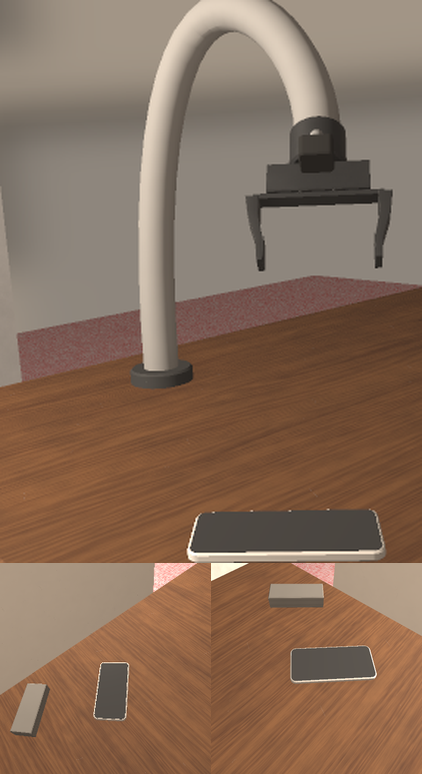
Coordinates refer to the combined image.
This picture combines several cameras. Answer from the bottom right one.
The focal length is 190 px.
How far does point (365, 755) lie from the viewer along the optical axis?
26.9cm

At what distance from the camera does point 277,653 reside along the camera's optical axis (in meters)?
0.363

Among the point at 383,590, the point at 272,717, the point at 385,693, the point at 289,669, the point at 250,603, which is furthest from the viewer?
the point at 383,590

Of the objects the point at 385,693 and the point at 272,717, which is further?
the point at 385,693

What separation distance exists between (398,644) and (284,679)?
23.1cm

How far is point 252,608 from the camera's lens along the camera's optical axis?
429mm

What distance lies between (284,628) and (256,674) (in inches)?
4.63

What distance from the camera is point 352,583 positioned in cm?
84.0

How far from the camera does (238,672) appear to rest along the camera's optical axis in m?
0.338

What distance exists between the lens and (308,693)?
0.319 metres

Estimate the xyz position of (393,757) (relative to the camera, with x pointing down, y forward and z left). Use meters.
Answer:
(0.124, 0.268, -0.108)

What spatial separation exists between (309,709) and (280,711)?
0.046m

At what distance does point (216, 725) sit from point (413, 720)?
0.301m

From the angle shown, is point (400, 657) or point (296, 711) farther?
point (400, 657)

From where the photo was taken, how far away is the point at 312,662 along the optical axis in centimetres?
34.2

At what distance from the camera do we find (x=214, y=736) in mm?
280

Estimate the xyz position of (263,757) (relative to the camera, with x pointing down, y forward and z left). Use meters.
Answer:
(0.123, 0.266, 0.074)
